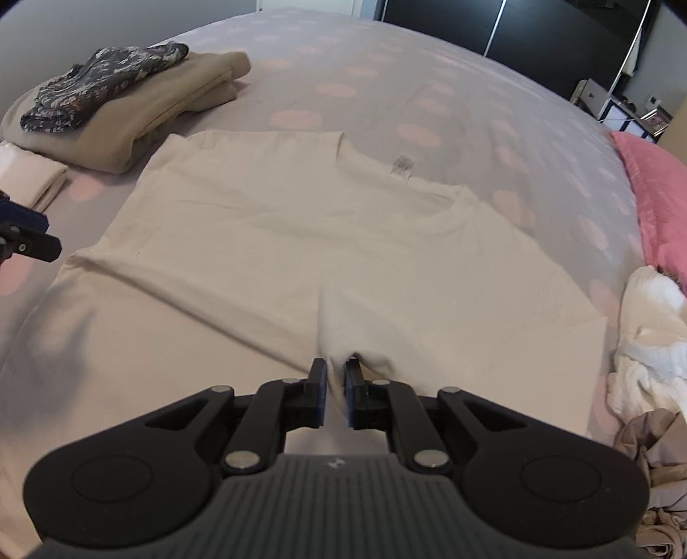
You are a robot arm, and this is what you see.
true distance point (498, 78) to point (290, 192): 38 inches.
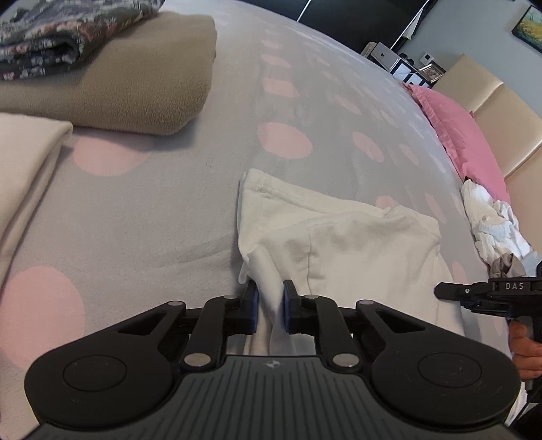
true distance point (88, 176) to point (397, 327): 9 inches.
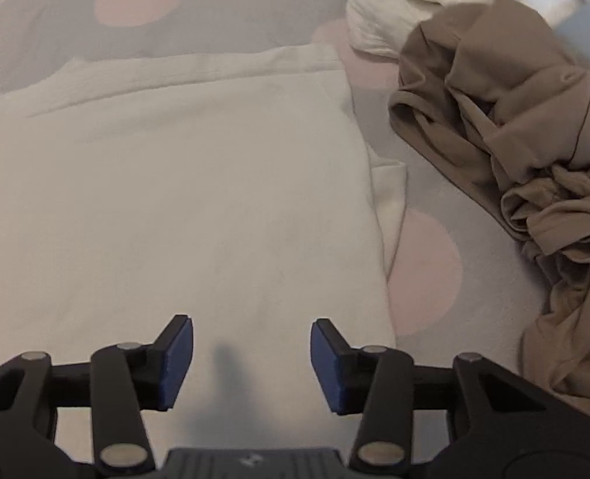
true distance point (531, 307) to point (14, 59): 16 inches.
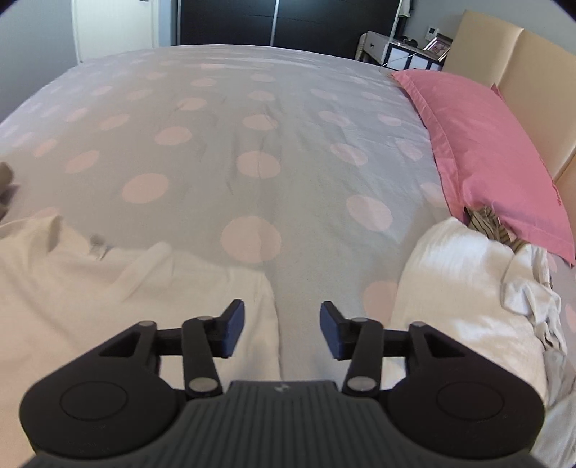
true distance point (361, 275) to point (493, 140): 20 inches.
